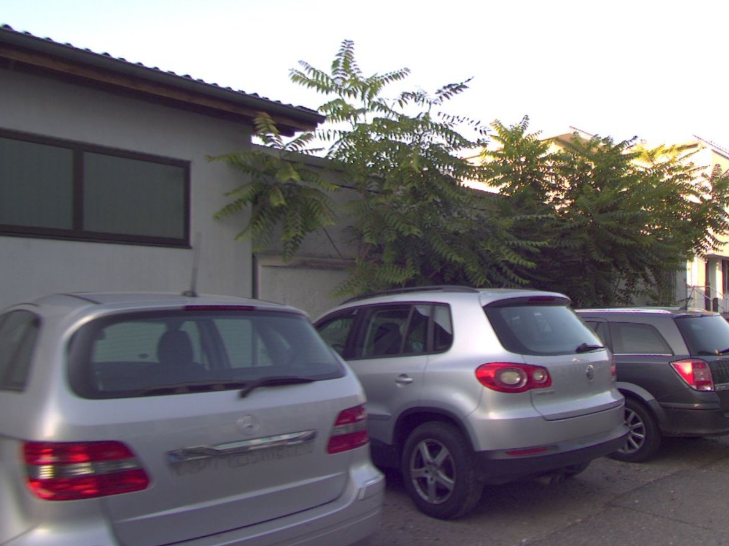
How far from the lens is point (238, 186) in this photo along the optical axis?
7.37 m

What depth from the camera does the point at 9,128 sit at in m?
6.26

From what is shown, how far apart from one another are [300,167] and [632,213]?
6.39 m

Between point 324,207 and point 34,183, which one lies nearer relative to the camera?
point 34,183

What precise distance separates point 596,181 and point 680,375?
6.62 m

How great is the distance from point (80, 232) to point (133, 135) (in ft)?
3.98

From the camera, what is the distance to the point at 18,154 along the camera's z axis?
635cm

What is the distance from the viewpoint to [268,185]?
7802mm

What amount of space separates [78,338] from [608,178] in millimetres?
10630

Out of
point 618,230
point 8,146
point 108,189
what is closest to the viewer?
point 8,146

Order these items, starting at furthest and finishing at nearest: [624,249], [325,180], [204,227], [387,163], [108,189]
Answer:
[624,249] > [387,163] > [325,180] > [204,227] > [108,189]

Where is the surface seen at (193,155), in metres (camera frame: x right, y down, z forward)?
(-2.05, -1.35, 7.49)

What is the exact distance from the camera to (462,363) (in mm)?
4230

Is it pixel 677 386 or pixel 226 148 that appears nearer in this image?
pixel 677 386

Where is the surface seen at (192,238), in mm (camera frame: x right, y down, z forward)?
(-2052, -387, 7420)

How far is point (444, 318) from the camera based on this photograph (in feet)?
15.3

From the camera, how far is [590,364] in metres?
4.40

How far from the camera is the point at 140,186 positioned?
7.08 meters

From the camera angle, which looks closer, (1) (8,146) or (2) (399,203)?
(1) (8,146)

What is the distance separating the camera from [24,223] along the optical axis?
6.29 meters

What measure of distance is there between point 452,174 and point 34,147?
17.5ft

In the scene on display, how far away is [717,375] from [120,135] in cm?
657

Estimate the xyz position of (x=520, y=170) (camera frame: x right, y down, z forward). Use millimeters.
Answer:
(2814, -1764, 10904)
